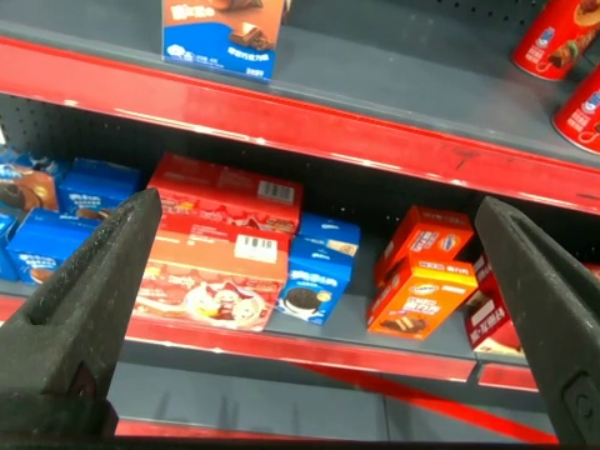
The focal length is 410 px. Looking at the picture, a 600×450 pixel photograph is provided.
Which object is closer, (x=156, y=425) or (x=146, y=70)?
(x=146, y=70)

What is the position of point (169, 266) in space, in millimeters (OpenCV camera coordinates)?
(-181, 58, 561)

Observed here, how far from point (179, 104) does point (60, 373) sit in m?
0.31

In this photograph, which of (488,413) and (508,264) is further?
(488,413)

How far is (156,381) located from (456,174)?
853 mm

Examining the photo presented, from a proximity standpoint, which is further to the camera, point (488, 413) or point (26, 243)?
point (488, 413)

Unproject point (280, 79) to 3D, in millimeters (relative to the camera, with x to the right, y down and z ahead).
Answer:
(-17, -127, 357)

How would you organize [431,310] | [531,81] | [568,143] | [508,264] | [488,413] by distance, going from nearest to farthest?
1. [508,264]
2. [568,143]
3. [531,81]
4. [431,310]
5. [488,413]

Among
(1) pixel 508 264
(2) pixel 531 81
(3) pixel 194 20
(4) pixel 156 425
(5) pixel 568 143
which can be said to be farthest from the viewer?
(4) pixel 156 425

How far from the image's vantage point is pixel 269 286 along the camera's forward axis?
0.59 m

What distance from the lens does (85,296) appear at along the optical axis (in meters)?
0.08

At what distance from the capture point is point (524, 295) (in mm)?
108

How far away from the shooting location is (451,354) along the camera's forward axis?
0.73 m

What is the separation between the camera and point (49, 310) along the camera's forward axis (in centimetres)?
7.8

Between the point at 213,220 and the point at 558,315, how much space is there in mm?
572

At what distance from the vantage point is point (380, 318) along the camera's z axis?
69.8 centimetres

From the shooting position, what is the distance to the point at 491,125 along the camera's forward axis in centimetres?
38.6

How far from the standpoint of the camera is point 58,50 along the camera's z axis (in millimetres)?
324

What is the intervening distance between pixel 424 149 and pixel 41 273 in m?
0.56

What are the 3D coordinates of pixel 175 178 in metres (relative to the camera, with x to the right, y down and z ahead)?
(-0.193, -0.073, 0.629)

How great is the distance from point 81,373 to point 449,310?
25.87 inches

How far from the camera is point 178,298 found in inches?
23.79

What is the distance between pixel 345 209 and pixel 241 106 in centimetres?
49.7
